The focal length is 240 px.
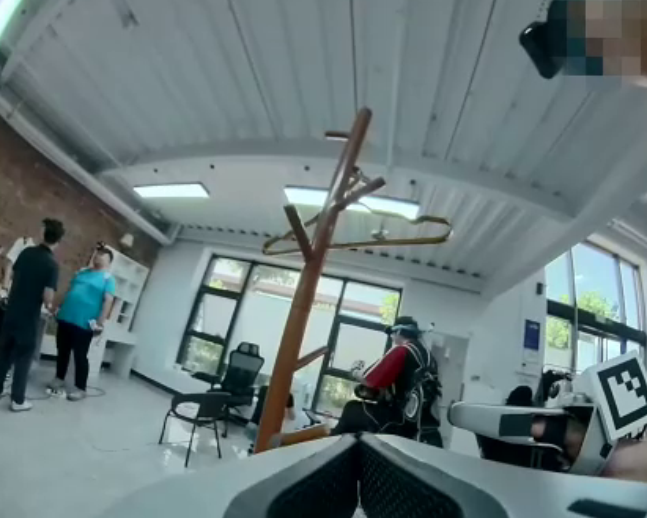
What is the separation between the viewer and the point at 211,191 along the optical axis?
3254mm

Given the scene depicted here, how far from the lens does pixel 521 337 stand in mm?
2875

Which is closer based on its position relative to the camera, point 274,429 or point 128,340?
point 274,429

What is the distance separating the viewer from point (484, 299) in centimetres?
324.1

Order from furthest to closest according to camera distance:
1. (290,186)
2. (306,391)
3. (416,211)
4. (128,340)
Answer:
(128,340) > (306,391) > (290,186) > (416,211)

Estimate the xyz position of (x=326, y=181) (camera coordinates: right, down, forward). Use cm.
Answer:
(2.7, -83.7, 261.1)

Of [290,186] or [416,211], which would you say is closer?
[416,211]

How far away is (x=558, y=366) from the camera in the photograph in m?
2.698

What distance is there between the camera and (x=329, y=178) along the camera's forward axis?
8.384ft

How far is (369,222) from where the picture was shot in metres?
3.053

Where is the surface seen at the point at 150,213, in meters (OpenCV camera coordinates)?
(-3.062, -0.933, 3.902)

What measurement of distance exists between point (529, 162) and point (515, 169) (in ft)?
0.433

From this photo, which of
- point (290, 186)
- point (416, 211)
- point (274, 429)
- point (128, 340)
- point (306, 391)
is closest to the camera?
point (274, 429)

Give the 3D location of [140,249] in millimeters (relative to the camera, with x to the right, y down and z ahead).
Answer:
(-3389, -323, 4001)

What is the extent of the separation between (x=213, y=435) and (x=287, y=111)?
11.024 ft

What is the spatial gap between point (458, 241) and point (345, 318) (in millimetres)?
1955

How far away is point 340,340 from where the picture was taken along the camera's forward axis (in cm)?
336.9

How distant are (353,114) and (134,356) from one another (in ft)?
15.867

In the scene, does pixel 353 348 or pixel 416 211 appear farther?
pixel 353 348

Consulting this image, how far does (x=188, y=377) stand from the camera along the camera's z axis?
328.2 centimetres

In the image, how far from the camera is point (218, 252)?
14.553ft

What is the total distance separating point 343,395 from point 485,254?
2782mm

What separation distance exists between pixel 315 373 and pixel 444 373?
5.809ft
